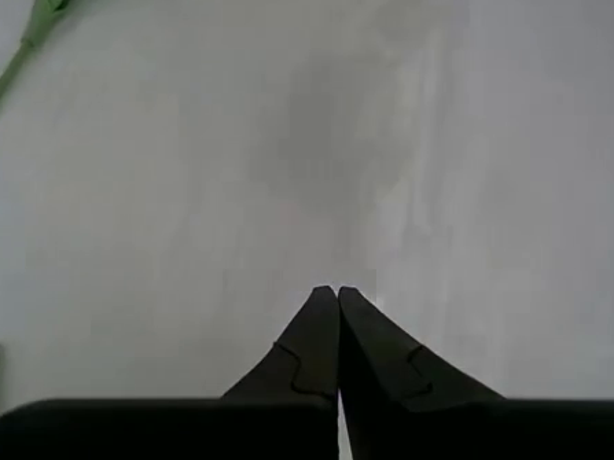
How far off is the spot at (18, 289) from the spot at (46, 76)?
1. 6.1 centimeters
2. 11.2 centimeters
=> 2
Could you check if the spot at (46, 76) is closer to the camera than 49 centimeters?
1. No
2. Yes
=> 2
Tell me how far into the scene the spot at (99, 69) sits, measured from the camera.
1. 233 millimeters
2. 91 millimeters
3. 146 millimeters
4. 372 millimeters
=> 1
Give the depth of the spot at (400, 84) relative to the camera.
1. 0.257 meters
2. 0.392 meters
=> 1
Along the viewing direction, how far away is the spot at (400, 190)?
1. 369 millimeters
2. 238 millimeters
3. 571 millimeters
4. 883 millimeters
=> 2
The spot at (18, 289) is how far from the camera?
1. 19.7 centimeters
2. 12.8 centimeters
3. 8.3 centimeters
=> 1
